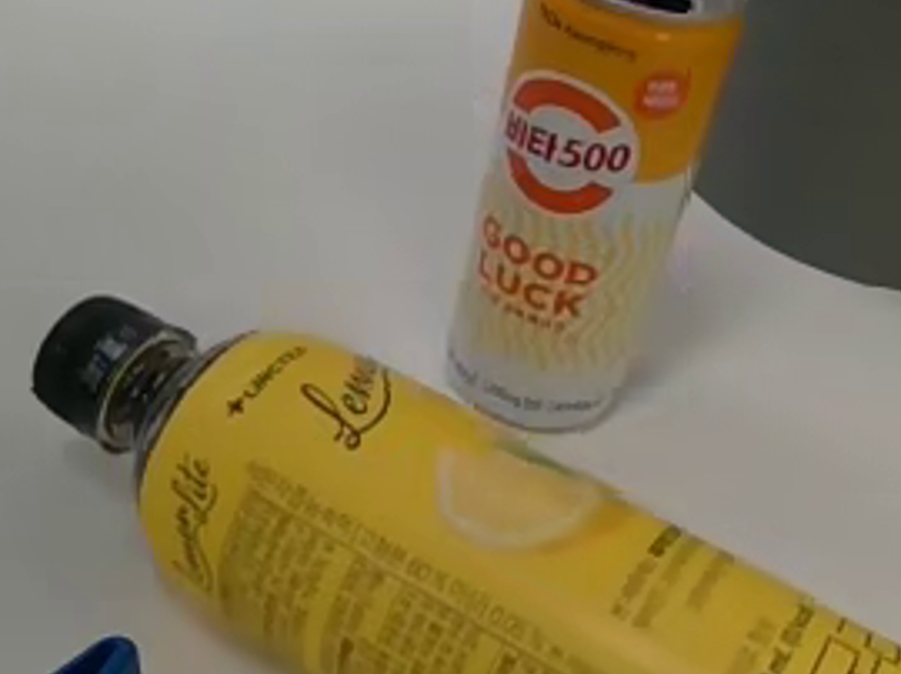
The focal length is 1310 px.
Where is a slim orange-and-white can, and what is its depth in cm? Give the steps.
Location: (619, 61)
Edges: (496, 152), (684, 199)
Size in the image = sqrt((684 - 496)^2 + (199 - 152)^2) = 194 px
Real size ≈ 4.8 cm
Distance = focal length * real size / size in the image = 1310 * 4.8 / 194 = 32.4 cm
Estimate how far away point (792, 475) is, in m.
0.38
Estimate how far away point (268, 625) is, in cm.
26.6
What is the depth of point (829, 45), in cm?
42.0
